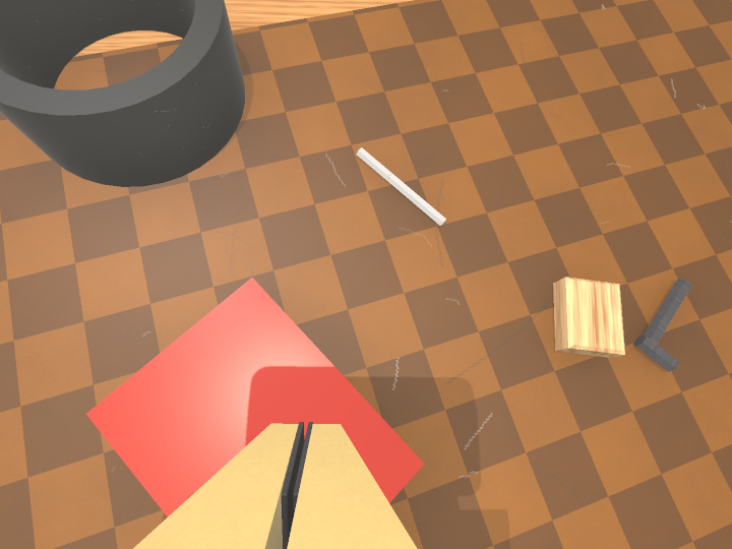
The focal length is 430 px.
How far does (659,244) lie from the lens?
7.96 inches

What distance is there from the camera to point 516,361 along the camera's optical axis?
0.179 meters

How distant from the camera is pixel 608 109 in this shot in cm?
22.3

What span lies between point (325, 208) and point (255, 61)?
0.086 metres

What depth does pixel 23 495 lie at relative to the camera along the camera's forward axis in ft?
0.487

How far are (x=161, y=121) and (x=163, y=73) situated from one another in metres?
0.017

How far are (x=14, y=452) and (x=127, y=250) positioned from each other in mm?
82

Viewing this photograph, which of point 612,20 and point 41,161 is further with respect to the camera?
point 612,20

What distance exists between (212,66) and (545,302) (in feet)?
0.543

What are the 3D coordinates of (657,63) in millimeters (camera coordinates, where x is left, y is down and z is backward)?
(-161, -116, -236)

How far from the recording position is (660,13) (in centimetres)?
24.7

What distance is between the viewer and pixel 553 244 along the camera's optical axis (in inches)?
7.75

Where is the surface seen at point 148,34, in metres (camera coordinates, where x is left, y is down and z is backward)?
(0.107, -0.118, -0.210)

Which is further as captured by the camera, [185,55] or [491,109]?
[491,109]

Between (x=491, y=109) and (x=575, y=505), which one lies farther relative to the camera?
(x=491, y=109)

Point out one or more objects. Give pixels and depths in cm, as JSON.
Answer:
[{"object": "block", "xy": [236, 400], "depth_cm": 12.9}, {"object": "hex key", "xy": [662, 324], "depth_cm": 18.4}]

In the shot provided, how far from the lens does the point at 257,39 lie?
0.705ft

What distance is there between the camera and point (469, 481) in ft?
0.537
